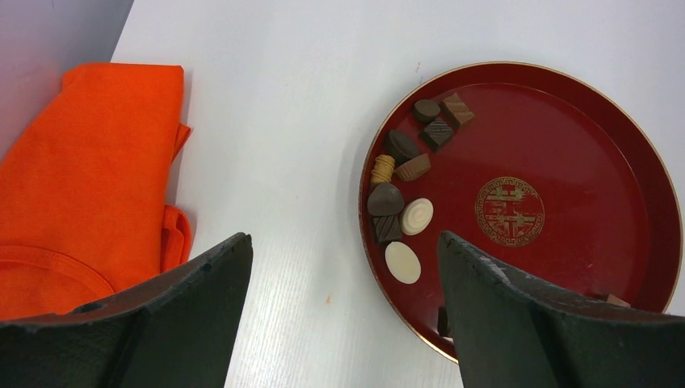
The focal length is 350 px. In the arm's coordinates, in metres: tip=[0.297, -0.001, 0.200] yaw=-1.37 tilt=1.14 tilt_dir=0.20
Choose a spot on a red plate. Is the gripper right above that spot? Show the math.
Red plate: pixel (552, 143)
Going straight down, the gripper lands at: (343, 265)
Gap right in the image ≈ 0.219 m
Gap up in the image ≈ 0.123 m
Image right, in the arm's axes = (cos(yaw), sin(yaw)) = (cos(-1.37), sin(-1.37)) = (0.199, -0.980)
Image up, in the arm's axes = (-sin(yaw), cos(yaw)) = (0.980, 0.199)
Move = gap right · image right + gap up · image up = 0.219 · (0.199, -0.980) + 0.123 · (0.980, 0.199) = (0.164, -0.190) m
New position = tip + move = (0.297, -0.001) + (0.164, -0.190) = (0.461, -0.191) m
Distance to move = √(0.164² + (-0.190)²) = 0.251 m
Lined up (within 0.02 m)? 0.251 ≥ 0.02, so no
